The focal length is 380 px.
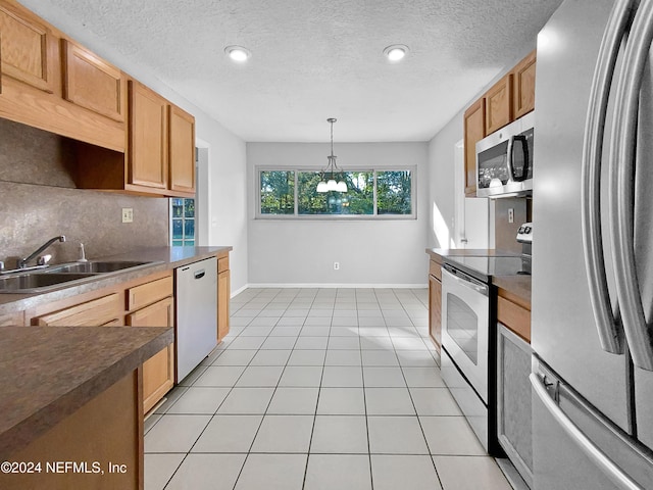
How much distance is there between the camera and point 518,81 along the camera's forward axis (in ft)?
7.39

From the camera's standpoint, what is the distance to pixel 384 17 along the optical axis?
246 cm

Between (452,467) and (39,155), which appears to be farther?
(39,155)

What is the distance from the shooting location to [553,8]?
2314mm

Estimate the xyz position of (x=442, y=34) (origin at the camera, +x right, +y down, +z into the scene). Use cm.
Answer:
(82, -150, 268)

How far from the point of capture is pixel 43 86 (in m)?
1.76

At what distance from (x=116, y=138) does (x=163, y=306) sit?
1.07 metres

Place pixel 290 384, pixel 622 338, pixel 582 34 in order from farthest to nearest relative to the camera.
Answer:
pixel 290 384 > pixel 582 34 > pixel 622 338

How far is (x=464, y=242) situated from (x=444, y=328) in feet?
7.35

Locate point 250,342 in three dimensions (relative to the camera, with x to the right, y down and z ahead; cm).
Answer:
(-70, 90, 347)

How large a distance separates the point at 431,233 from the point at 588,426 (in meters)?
5.38

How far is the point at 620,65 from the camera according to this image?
0.65m

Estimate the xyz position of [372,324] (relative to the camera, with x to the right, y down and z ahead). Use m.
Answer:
(0.51, 0.86, 4.10)

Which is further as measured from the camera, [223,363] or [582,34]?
[223,363]

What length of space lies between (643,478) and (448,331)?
1864 mm

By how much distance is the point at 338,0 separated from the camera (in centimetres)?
226

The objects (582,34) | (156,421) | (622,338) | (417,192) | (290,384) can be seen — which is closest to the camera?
(622,338)

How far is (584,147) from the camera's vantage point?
743mm

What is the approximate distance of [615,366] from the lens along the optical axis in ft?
2.28

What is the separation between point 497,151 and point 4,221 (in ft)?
9.20

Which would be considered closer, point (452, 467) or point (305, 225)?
point (452, 467)

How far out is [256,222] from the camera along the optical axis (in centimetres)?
637

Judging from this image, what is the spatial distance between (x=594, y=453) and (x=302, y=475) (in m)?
1.25
